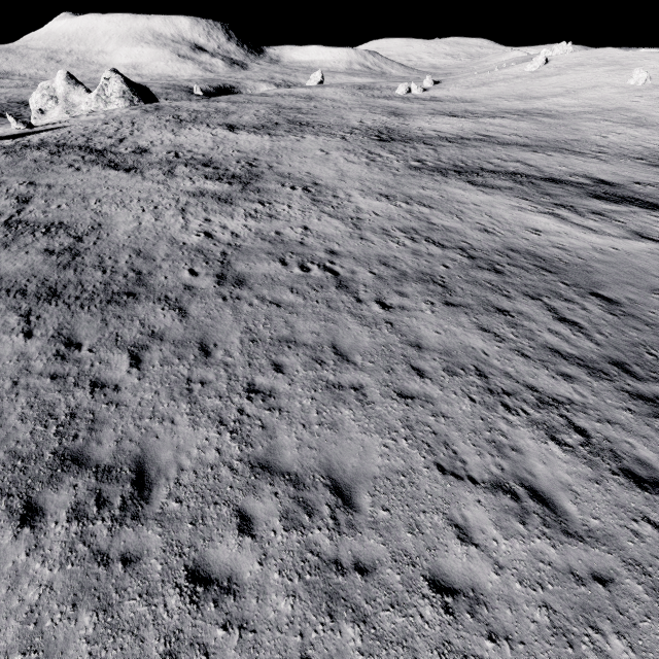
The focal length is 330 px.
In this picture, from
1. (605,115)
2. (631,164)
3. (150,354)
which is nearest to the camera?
(150,354)

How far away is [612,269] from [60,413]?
816 inches

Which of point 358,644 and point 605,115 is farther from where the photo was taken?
point 605,115

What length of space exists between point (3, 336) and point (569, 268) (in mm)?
21410

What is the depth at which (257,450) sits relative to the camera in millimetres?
7449

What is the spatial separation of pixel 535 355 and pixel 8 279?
63.0 feet

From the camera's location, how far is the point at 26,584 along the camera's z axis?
18.0 feet

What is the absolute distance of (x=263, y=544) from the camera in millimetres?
6008

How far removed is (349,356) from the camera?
9.88 metres

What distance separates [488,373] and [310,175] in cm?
2155

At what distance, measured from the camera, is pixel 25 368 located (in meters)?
9.25

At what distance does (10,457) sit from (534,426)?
12.0m

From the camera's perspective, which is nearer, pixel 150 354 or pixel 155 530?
pixel 155 530

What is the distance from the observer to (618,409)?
8562mm

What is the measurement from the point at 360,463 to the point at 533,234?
16402mm

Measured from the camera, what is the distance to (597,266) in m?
14.8

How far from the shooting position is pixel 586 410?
335 inches

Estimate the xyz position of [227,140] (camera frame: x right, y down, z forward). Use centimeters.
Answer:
(-1108, -2043, 3562)

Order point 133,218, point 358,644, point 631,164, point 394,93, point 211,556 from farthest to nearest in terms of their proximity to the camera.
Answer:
point 394,93, point 631,164, point 133,218, point 211,556, point 358,644

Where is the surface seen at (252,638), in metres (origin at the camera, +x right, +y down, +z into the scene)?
(-1.17, 4.71, 5.02)

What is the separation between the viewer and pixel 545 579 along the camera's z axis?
5.69 meters

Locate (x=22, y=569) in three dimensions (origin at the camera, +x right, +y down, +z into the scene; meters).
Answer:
(-5.26, 4.11, 5.64)

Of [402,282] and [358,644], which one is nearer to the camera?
[358,644]
